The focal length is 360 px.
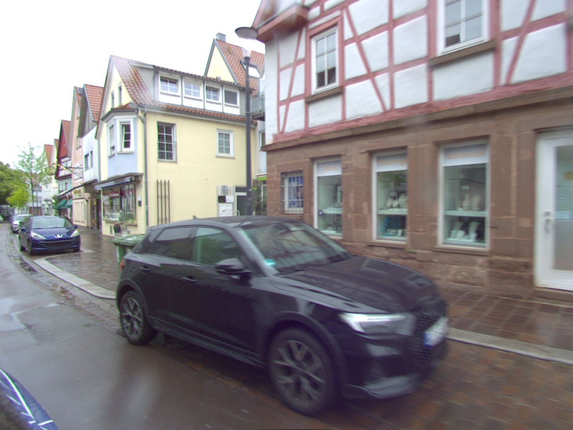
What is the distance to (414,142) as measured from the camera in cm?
624

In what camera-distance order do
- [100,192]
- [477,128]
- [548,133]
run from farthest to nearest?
[100,192]
[477,128]
[548,133]

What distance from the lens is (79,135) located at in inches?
1193

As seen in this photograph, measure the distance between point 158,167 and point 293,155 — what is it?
11296 mm

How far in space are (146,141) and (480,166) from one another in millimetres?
15336

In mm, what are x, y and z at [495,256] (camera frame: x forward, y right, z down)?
(5291, 3159, 614)

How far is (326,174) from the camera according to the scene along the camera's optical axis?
316 inches

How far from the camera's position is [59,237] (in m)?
14.3

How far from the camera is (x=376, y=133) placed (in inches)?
268

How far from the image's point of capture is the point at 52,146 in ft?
174

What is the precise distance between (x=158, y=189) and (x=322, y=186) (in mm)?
11837

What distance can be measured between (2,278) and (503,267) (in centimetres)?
1148

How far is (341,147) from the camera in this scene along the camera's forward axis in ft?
24.4

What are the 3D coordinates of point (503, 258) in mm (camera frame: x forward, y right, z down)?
(5202, 3240, 632)

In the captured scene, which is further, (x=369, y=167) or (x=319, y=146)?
(x=319, y=146)

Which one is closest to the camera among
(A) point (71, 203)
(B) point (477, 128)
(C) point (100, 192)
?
(B) point (477, 128)

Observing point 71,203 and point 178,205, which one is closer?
point 178,205

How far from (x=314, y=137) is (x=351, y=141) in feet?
3.24

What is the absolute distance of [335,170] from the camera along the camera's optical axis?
7801 millimetres

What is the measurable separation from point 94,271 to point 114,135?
34.1ft

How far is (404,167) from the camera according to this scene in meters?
6.61

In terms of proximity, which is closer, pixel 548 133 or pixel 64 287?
pixel 548 133

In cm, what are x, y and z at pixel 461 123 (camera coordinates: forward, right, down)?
(563, 282, -143)
